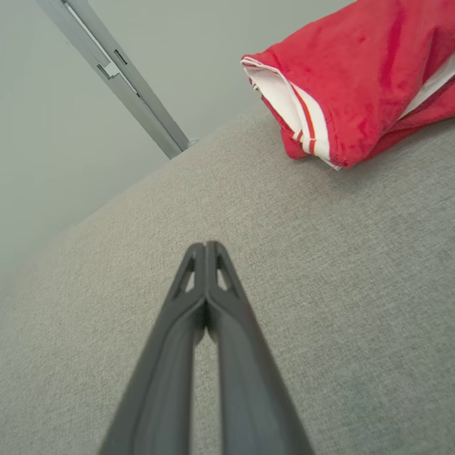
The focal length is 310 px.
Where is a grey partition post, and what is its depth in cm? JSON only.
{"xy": [72, 16], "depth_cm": 59.1}
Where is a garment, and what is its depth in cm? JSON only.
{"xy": [339, 78], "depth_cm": 22.7}
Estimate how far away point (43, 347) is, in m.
0.31
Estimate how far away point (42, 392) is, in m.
0.27
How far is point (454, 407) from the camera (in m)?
0.12
